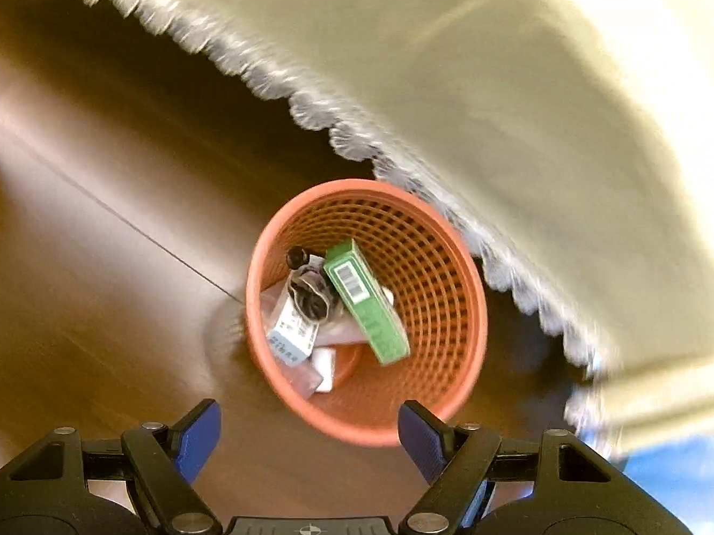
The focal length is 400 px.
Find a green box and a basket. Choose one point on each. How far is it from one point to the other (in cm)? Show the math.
Green box: pixel (359, 290), depth ≈ 32.1 cm
Basket: pixel (416, 256), depth ≈ 34.7 cm
Gap across the image ≈ 6.3 cm
Depth gap = 34.7 - 32.1 = 2.6 cm
Distance = sqrt(gap across the image^2 + depth gap^2) = sqrt(6.3^2 + 2.6^2) = 6.8 cm
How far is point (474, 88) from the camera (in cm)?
23.9
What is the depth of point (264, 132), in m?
0.41
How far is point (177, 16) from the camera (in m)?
0.29
